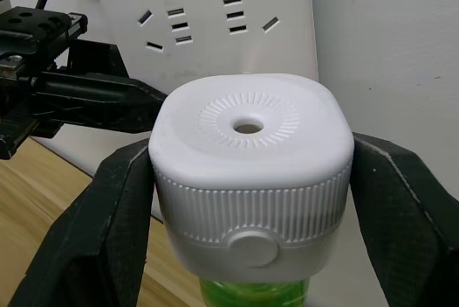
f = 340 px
the white mosquito repellent heater width = 2 in
the white mosquito repellent heater depth = 3 in
